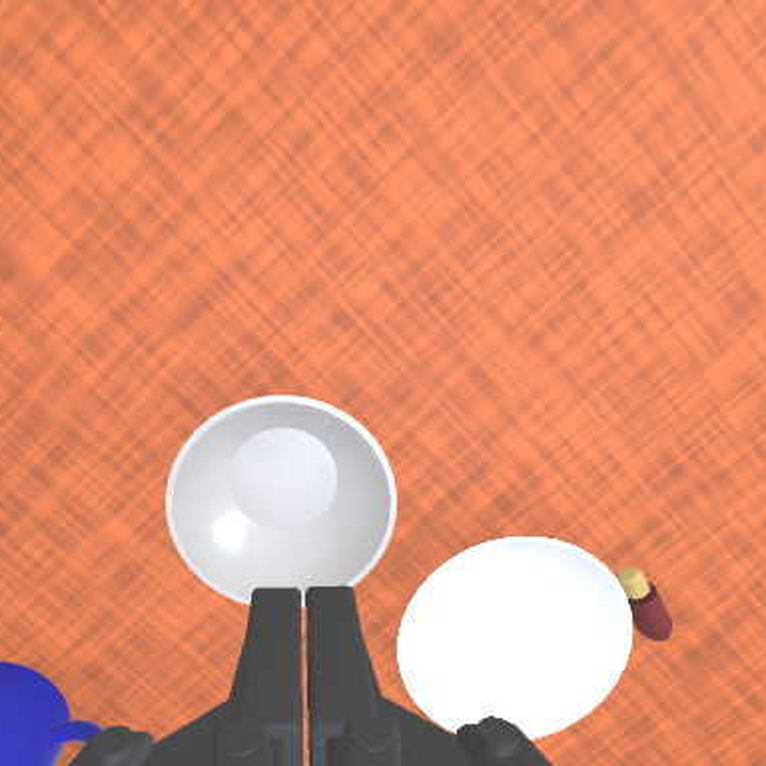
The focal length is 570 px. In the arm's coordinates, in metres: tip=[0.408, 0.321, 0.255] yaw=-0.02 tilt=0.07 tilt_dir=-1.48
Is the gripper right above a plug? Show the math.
Plug: at (645, 605)
Where the gripper would land: (297, 403)
Error right in the picture ≈ 0.182 m
Error up in the picture ≈ -0.116 m
Picture right, in the arm's axes = (cos(yaw), sin(yaw)) = (cos(-0.02), sin(-0.02)) = (1.000, -0.020)
Picture up, in the arm's axes = (-sin(yaw), cos(yaw)) = (0.020, 1.000)
Move = error right · picture right + error up · picture up = 0.182 · (1.000, -0.020) + (-0.116) · (0.020, 1.000) = (0.180, -0.120) m
Target = tip + move = (0.408, 0.321) + (0.180, -0.120) = (0.588, 0.201) m
Distance to move = √(0.180² + (-0.120)²) = 0.216 m
Lined up (within 0.02 m)? 0.216 ≥ 0.02, so no
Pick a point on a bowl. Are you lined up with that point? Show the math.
Bowl: at (280, 497)
Where the gripper would land: (297, 403)
Error right in the picture ≈ -0.010 m
Error up in the picture ≈ -0.056 m
Picture right, in the arm's axes = (cos(yaw), sin(yaw)) = (cos(-0.02), sin(-0.02)) = (1.000, -0.020)
Picture up, in the arm's axes = (-sin(yaw), cos(yaw)) = (0.020, 1.000)
Move = error right · picture right + error up · picture up = -0.010 · (1.000, -0.020) + (-0.056) · (0.020, 1.000) = (-0.011, -0.056) m
Target = tip + move = (0.408, 0.321) + (-0.011, -0.056) = (0.397, 0.265) m
Distance to move = √((-0.011)² + (-0.056)²) = 0.057 m
Lined up (within 0.02 m)? 0.057 ≥ 0.02, so no
